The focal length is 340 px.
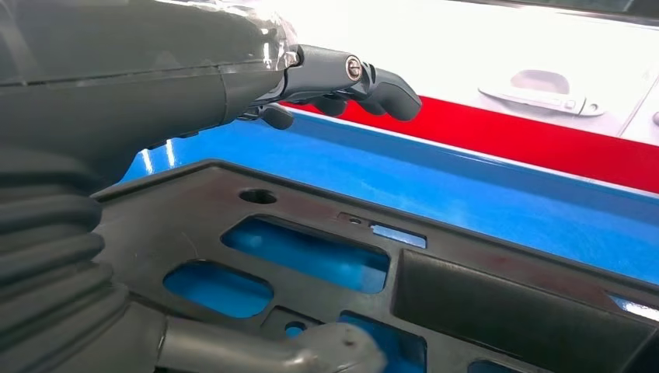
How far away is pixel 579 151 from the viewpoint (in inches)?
10.81

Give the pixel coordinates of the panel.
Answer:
(482, 303)

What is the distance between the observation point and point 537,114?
55.0 centimetres

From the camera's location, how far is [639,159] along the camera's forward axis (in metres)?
0.262

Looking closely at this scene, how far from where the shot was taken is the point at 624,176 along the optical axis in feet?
0.885

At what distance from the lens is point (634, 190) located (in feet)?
0.889
